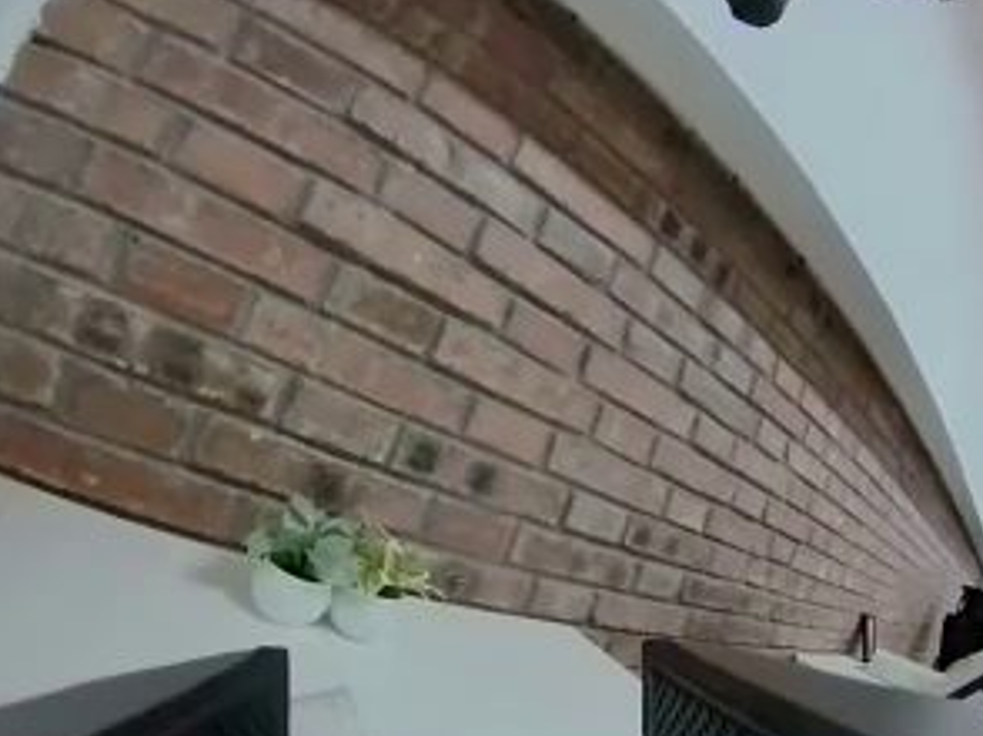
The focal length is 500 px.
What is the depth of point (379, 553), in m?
0.376
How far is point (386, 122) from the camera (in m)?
0.456
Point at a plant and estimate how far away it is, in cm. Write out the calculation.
Position in the image: (312, 543)
Endpoints: (269, 523), (357, 564)
Apparent size = sqrt((357 - 269)**2 + (564 - 523)**2) = 97 px
True size ~ 7.3 cm
Distance = focal length * true size / apparent size = 500 * 7.3 / 97 = 37.6 cm
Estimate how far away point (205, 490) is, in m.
0.421
